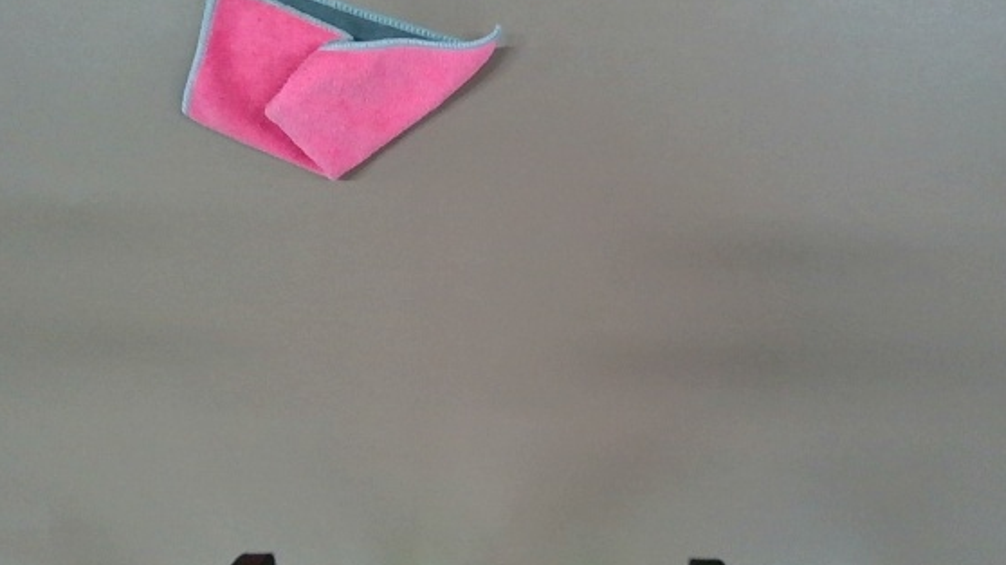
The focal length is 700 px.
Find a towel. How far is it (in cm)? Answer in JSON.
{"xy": [310, 78], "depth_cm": 49.1}
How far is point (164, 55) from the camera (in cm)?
53.3
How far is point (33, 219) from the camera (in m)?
0.57
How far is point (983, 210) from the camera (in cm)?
60.0
